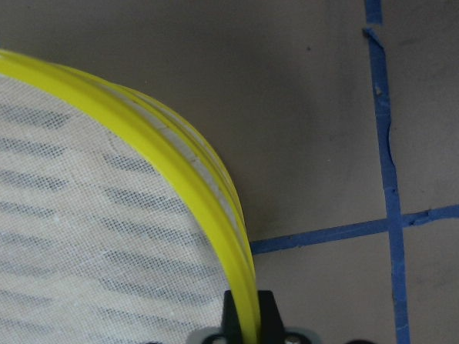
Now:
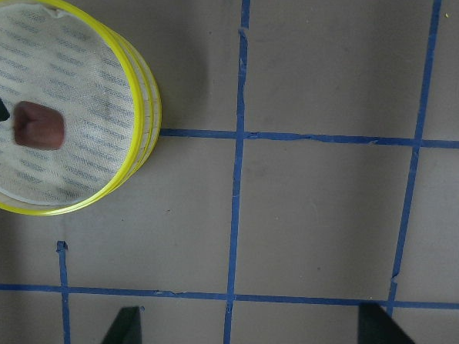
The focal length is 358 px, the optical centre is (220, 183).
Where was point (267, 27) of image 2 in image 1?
[419, 11]
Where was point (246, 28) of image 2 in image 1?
[378, 23]
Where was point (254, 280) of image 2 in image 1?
out of view
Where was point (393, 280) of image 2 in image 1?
out of view
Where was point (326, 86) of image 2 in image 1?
out of view
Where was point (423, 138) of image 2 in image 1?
out of view
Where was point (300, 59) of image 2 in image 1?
out of view
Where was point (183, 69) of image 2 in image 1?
[268, 127]
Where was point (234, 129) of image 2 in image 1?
[381, 214]
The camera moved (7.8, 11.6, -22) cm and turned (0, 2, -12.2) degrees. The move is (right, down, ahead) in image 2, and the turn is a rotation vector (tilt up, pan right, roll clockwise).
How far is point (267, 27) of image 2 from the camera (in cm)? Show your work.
Match in image 1: (419, 11)
Lens distortion: small
Without the rotation = (419, 11) rotated by (0, -2, 12.2) degrees = (434, 58)
Parallax in x = 434 - 267 = 167 px
Pixels from centre = 434 - 220 = 214 px
Depth = (focal length * move right - pixels from centre * move ahead) / parallax = (358 * 7.8 - 214 * (-22)) / 167 = (2792.4 - (-4708)) / 167 = 7500.4 / 167 = 44.9 cm
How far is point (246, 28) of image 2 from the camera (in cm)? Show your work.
Match in image 1: (378, 23)
Lens distortion: small
Without the rotation = (378, 23) rotated by (0, -2, 12.2) degrees = (393, 61)
Parallax in x = 393 - 246 = 147 px
Pixels from centre = 393 - 220 = 173 px
Depth = (focal length * move right - pixels from centre * move ahead) / parallax = (358 * 7.8 - 173 * (-22)) / 147 = (2792.4 - (-3806)) / 147 = 6598.4 / 147 = 44.9 cm
